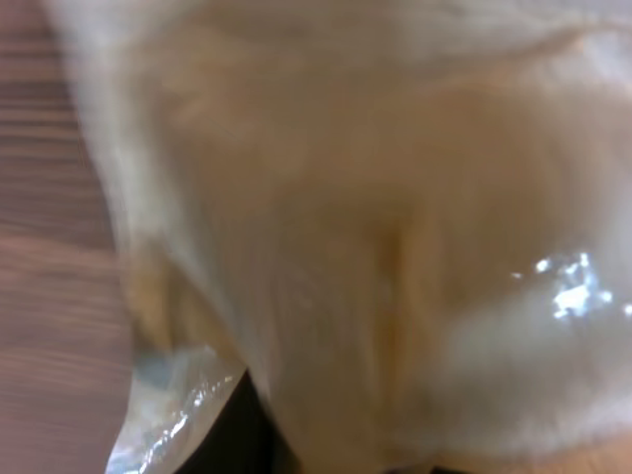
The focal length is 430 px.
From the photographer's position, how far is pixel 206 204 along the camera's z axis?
11.9cm

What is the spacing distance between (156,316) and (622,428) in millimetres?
160

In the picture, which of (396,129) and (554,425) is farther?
(554,425)

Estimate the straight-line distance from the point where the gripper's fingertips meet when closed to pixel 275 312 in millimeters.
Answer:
42

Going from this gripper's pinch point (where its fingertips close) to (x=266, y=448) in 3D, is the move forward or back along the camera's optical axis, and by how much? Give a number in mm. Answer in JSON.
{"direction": "back", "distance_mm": 33}

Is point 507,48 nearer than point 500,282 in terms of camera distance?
Yes

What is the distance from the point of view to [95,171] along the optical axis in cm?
11.8

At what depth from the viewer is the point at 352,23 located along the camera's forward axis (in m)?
0.09

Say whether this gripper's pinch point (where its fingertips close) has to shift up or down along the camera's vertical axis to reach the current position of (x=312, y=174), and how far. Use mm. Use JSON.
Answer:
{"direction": "up", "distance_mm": 51}

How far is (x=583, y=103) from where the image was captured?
10.0 cm

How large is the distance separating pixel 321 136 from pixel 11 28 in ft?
0.25

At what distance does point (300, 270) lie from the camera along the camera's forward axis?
12.7cm

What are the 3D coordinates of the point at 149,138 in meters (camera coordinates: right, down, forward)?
(-0.043, -0.025, 0.112)

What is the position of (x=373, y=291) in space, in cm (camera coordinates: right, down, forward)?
(1.7, 1.6, 12.8)

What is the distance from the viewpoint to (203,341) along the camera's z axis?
0.462 feet

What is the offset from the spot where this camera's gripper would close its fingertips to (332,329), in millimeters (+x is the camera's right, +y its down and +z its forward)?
(2, -5, 38)

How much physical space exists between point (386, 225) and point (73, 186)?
0.289ft

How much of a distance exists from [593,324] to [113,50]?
0.507 ft

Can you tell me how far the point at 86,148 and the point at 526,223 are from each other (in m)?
0.12

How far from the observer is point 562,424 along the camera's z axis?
0.14 meters

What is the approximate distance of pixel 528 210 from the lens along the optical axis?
113 millimetres

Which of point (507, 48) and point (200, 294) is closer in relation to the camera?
point (507, 48)

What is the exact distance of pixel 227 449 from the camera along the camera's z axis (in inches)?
2.44

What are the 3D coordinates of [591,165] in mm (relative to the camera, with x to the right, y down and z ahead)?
(71, -19, 107)

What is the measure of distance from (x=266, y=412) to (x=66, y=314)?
10.6 centimetres
